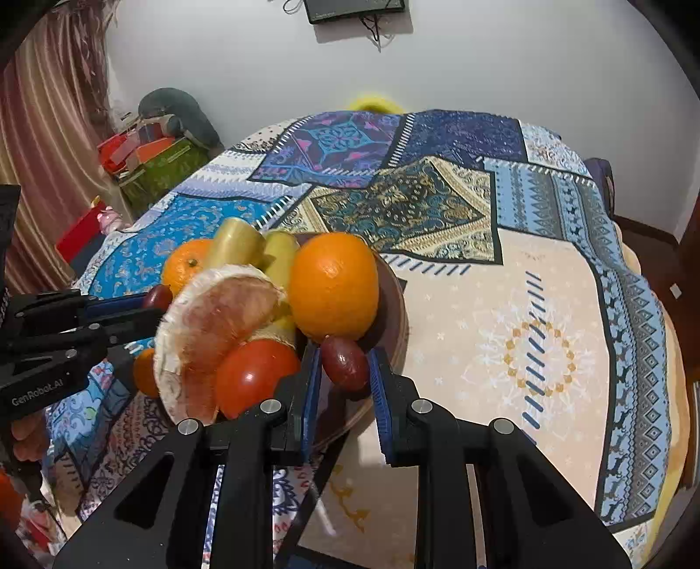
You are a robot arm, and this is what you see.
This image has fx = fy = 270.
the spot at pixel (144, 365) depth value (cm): 14.1
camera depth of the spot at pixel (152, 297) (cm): 14.2
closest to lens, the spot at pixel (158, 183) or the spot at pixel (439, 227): spot at pixel (439, 227)
